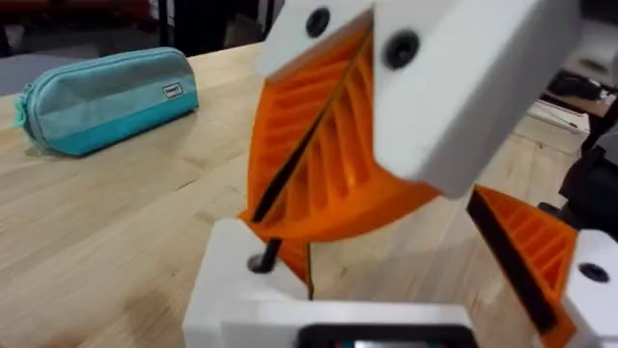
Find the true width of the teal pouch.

For the teal pouch, the width is 4.0 inches.

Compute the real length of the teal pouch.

In real life, the teal pouch is about 8.6 inches long.

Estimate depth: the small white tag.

In camera coordinates, the small white tag has a depth of 19.4 inches.

